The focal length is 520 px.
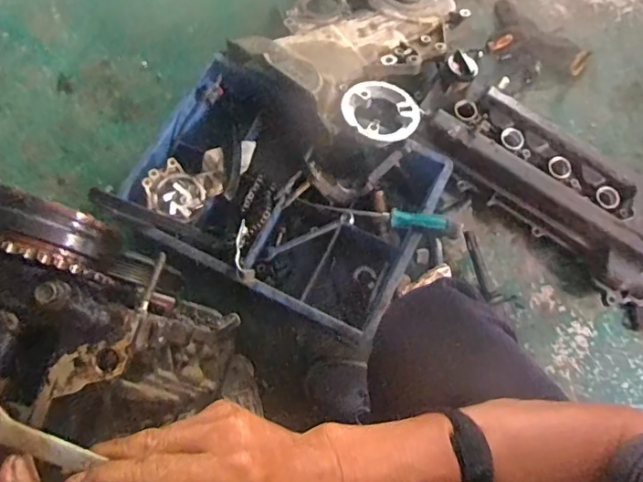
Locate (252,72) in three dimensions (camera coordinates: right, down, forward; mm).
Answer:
(-112, -273, 841)

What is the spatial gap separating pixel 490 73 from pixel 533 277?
0.379m

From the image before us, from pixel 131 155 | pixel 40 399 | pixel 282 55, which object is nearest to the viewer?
pixel 40 399

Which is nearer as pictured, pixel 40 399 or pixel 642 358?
pixel 40 399

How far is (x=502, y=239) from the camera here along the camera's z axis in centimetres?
88.5

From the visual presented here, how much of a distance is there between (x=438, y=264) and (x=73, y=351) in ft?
2.131

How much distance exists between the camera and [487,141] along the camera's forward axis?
31.77 inches

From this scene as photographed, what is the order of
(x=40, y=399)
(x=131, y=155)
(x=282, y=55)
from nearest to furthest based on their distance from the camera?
(x=40, y=399)
(x=282, y=55)
(x=131, y=155)

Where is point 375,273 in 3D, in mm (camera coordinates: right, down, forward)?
(87, 52, 836)

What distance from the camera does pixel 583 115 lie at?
933mm

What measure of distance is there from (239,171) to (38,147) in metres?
0.377

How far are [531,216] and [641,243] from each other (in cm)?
16.0

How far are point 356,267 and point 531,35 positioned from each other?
56.2cm

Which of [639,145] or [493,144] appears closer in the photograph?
[493,144]

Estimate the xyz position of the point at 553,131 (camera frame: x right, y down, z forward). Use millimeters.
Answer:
(372, -175, 833)

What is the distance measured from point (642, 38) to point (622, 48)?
0.050 metres

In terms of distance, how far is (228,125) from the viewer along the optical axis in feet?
2.731

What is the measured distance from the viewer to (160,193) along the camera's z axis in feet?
2.550

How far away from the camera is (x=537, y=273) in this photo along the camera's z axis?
867 mm

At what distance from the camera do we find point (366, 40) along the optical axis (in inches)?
34.38

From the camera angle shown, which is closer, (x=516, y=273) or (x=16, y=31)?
(x=516, y=273)

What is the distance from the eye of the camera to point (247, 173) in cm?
79.4

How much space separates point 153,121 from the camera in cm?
91.7
